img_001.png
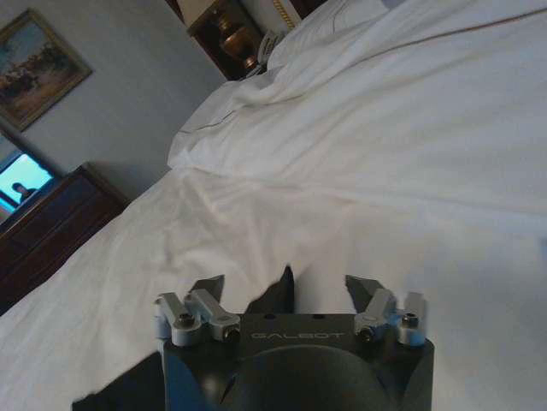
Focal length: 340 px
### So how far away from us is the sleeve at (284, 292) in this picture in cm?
33.2 cm

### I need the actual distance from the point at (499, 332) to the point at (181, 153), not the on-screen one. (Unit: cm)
100.5 cm

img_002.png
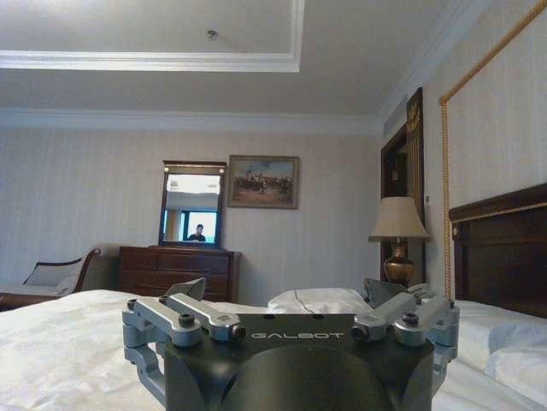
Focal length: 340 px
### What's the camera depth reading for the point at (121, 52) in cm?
295.5 cm

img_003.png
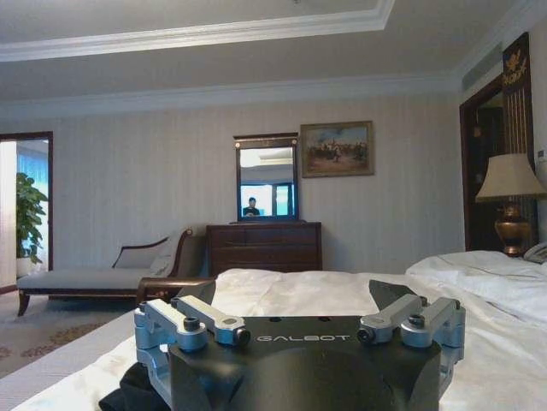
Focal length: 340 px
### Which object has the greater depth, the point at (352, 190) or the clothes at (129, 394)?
the point at (352, 190)

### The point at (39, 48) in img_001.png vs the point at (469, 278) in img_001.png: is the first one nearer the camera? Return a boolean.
false

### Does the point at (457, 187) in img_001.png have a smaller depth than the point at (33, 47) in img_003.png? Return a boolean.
true

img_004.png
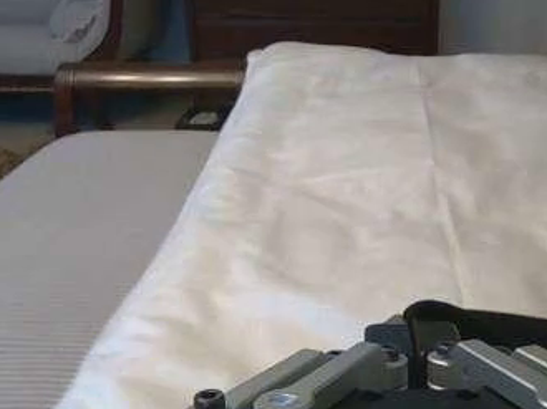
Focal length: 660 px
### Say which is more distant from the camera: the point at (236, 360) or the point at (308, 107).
the point at (308, 107)

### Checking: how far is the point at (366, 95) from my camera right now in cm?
111.5 cm

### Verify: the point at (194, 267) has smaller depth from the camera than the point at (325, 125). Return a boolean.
true

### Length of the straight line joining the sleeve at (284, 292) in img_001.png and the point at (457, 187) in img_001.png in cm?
18.1 cm

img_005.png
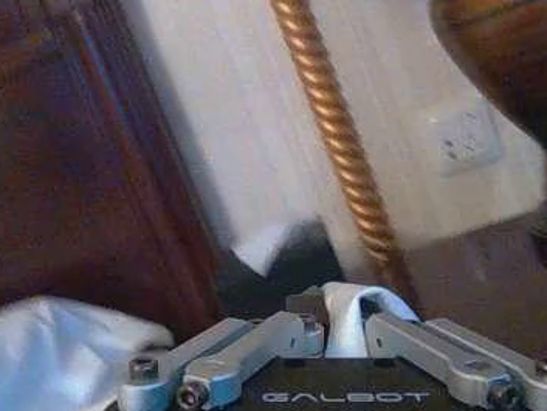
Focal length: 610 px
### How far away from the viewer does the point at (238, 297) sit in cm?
54.9 cm

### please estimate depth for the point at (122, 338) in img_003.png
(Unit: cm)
130.9 cm

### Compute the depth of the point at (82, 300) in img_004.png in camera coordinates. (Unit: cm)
90.4 cm

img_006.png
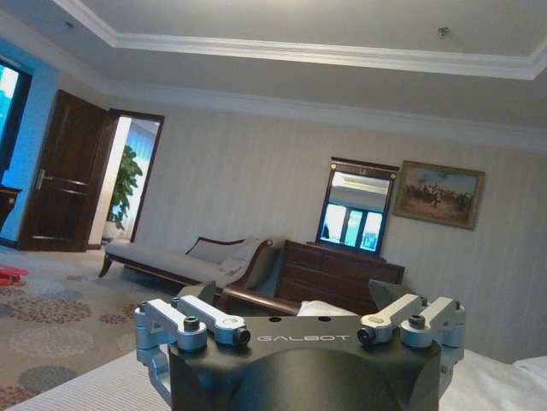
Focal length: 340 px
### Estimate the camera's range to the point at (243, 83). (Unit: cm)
375.9 cm

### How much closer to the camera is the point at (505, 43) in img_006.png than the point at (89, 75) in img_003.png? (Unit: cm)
111.1 cm

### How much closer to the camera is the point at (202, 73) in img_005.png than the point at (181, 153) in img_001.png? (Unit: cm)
29.7 cm

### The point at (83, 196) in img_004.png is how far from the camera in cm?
123.2 cm

